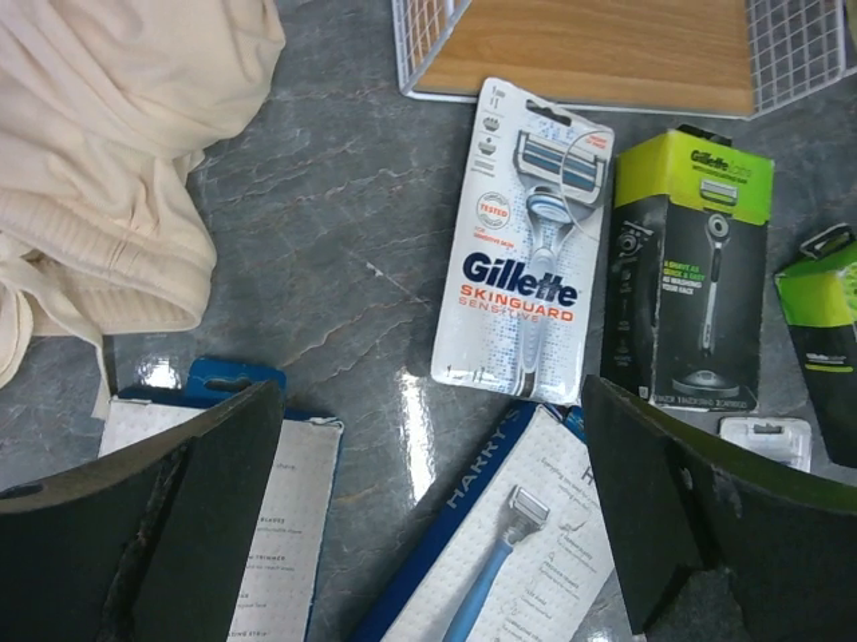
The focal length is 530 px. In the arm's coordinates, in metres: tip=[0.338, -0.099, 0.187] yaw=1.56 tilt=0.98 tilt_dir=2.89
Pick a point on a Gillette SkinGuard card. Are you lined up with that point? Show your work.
Gillette SkinGuard card: pixel (510, 337)
Spot straight below the gripper: (336, 369)
Error right in the image ≈ 0.105 m
Error up in the image ≈ 0.019 m
Image right, in the arm's axes = (cos(yaw), sin(yaw)) = (cos(1.56), sin(1.56)) = (0.011, 1.000)
Image up, in the arm's axes = (-sin(yaw), cos(yaw)) = (-1.000, 0.011)
Move = error right × image right + error up × image up = 0.105 × (0.011, 1.000) + 0.019 × (-1.000, 0.011) = (-0.018, 0.105) m
Target = tip + move = (0.338, -0.099) + (-0.018, 0.105) = (0.320, 0.006) m
Length of the move = √((-0.018)² + 0.105²) = 0.107 m
Lined up (within 0.02 m)? 0.107 ≥ 0.02, so no
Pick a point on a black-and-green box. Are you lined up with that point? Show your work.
Black-and-green box: pixel (691, 201)
Spot straight below the gripper: (336, 369)
Error right in the image ≈ 0.226 m
Error up in the image ≈ 0.110 m
Image right, in the arm's axes = (cos(yaw), sin(yaw)) = (cos(1.56), sin(1.56)) = (0.011, 1.000)
Image up, in the arm's axes = (-sin(yaw), cos(yaw)) = (-1.000, 0.011)
Move = error right × image right + error up × image up = 0.226 × (0.011, 1.000) + 0.110 × (-1.000, 0.011) = (-0.108, 0.227) m
Target = tip + move = (0.338, -0.099) + (-0.108, 0.227) = (0.230, 0.128) m
Length of the move = √((-0.108)² + 0.227²) = 0.251 m
Lined up (within 0.02 m)? 0.251 ≥ 0.02, so no
